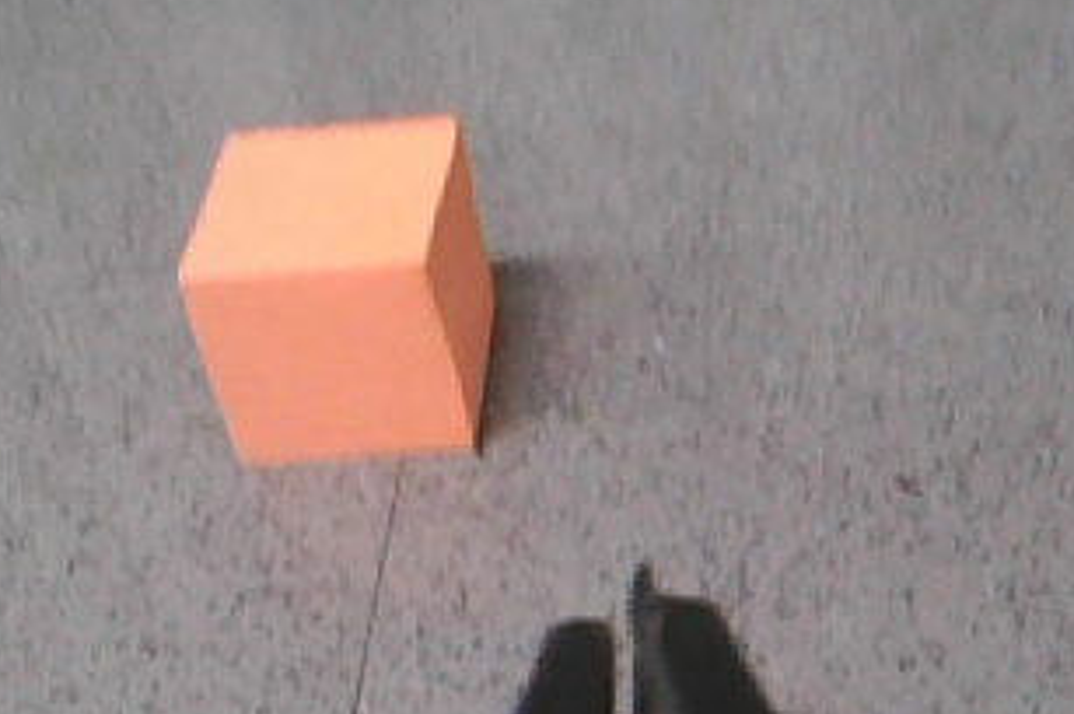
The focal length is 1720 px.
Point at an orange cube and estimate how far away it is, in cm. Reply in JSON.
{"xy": [330, 271], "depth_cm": 39.4}
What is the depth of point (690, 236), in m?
0.49
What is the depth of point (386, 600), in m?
0.39
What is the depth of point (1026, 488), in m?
0.40
